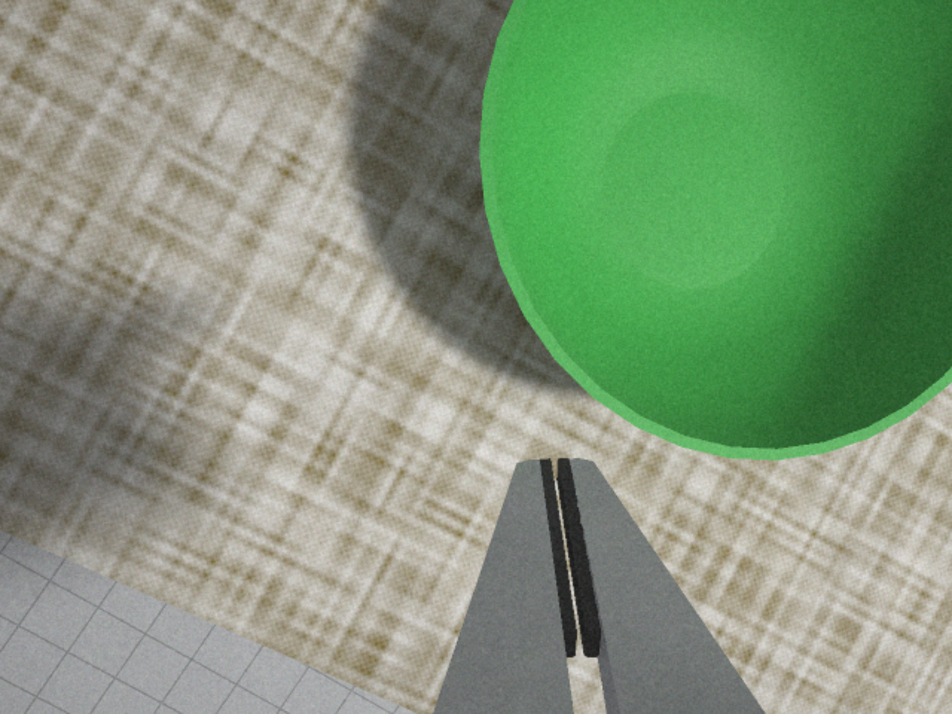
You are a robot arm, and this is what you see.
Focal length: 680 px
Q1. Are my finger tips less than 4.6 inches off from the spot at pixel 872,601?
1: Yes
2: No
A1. 2

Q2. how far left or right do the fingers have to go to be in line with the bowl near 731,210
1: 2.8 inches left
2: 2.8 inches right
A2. 2

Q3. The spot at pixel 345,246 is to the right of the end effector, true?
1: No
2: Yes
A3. 1

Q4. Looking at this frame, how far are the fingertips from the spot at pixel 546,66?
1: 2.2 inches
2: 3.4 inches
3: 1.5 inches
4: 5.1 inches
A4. 4

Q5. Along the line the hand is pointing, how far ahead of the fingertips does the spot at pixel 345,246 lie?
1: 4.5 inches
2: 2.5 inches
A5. 1

